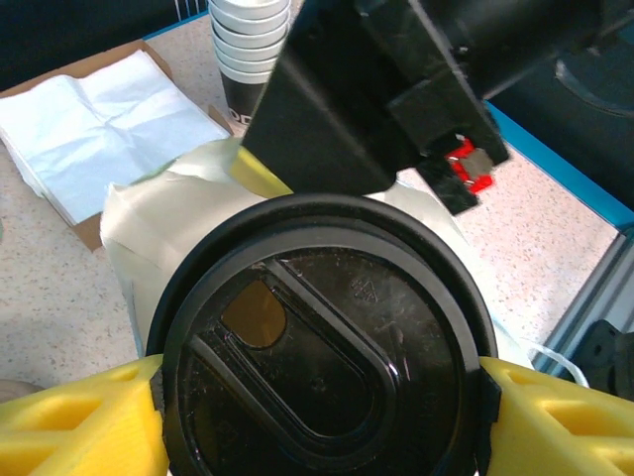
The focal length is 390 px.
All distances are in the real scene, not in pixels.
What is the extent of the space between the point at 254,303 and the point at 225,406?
0.074ft

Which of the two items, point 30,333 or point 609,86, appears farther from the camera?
point 609,86

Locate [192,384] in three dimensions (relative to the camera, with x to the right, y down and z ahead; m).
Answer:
(-0.027, 0.032, 0.083)

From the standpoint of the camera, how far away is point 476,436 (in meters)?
0.08

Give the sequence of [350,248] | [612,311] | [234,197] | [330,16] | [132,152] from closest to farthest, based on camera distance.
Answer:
1. [350,248]
2. [330,16]
3. [234,197]
4. [132,152]
5. [612,311]

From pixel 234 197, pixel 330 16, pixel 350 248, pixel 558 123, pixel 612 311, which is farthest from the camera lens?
pixel 558 123

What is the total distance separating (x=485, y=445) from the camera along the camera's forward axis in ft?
0.26

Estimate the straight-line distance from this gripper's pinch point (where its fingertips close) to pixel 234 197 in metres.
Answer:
0.09

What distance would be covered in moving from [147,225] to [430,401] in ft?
0.40

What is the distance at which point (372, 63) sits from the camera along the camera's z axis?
109 millimetres

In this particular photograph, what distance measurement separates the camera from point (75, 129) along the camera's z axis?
451 millimetres

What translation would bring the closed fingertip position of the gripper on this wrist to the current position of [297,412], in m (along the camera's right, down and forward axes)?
(-0.006, 0.004, -0.009)

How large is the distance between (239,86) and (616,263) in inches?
21.91

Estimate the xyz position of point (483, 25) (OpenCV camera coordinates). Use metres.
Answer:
(0.043, -0.055, 0.099)

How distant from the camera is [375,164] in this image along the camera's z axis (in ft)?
0.43

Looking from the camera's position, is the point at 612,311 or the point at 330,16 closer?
the point at 330,16

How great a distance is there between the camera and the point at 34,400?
2.72 inches

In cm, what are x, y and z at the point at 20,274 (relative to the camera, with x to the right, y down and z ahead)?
(-32.0, 4.0, 41.1)

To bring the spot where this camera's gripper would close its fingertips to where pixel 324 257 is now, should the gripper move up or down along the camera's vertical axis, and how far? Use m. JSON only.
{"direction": "up", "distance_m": 0.030}

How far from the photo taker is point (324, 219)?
0.09 metres

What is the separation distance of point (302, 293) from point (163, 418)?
4.0cm

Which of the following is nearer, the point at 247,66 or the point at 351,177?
the point at 351,177

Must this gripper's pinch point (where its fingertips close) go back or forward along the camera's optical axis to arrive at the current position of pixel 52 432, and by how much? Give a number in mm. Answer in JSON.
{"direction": "back", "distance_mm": 33}

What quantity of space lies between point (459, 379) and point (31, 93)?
1.844 ft

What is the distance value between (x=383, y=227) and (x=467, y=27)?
59mm

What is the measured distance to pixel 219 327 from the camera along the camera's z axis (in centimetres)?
8.4

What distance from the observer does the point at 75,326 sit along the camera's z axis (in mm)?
396
